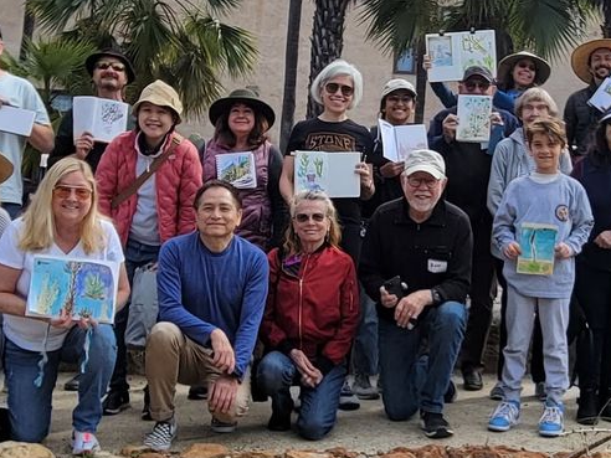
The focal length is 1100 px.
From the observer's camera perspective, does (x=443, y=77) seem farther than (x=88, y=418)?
Yes

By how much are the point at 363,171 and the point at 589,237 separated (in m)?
1.31

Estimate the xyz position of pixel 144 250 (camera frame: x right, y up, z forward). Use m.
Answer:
(-0.90, -0.12, 6.21)

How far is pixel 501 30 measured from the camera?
12538 mm

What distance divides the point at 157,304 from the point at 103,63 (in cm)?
166

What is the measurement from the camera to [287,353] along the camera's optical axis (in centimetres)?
552

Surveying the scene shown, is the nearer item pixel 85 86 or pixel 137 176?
pixel 137 176

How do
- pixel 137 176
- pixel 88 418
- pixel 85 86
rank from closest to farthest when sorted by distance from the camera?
pixel 88 418
pixel 137 176
pixel 85 86

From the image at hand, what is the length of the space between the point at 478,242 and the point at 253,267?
1660 mm

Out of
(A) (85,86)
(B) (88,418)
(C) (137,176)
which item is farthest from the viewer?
(A) (85,86)

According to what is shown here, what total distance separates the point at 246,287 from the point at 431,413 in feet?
3.70

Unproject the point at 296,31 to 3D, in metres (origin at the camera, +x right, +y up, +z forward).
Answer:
(-0.14, 3.04, 16.92)

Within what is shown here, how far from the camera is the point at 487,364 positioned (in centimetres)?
750

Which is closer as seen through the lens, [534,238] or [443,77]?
[534,238]

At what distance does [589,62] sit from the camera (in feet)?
22.6

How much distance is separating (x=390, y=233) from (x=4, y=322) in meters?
1.98

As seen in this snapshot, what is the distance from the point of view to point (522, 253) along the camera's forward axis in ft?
18.2

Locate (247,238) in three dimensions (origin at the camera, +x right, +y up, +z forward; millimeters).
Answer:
(-325, -57, 6263)

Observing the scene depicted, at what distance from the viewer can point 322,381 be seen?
5415 mm

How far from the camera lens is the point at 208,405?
5.71 meters

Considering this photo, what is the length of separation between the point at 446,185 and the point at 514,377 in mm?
1336

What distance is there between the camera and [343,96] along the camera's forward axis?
6.26 metres

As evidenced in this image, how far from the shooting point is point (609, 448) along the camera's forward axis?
5.01 meters
